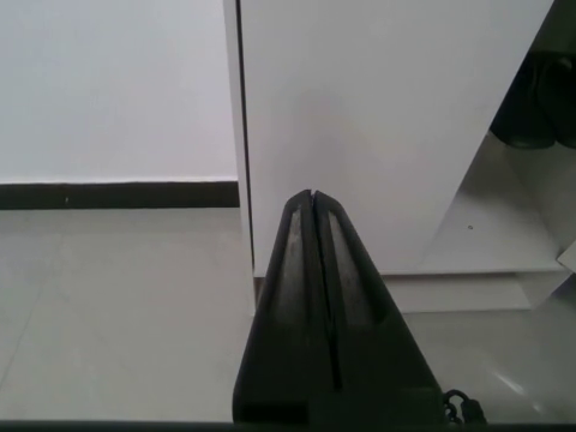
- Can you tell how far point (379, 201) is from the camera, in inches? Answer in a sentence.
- The z-distance from the camera to point (379, 201) is 15.6 in.
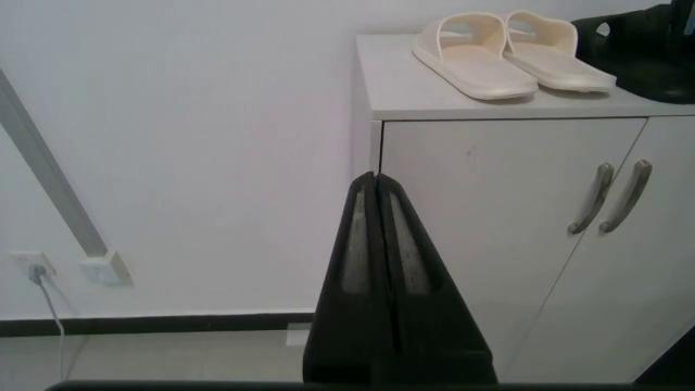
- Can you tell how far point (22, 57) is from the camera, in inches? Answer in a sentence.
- The z-distance from the camera to point (22, 57) is 18.3 in.
